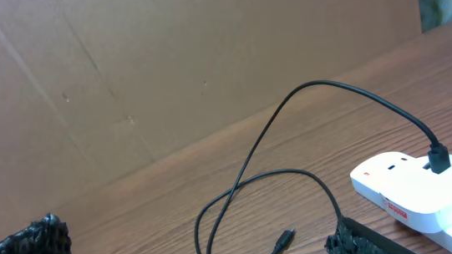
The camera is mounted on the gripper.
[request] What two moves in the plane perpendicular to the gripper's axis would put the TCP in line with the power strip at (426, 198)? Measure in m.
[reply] Right 0.18 meters, then down 0.07 meters.
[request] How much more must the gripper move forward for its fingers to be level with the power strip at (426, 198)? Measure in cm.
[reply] About 11 centimeters.
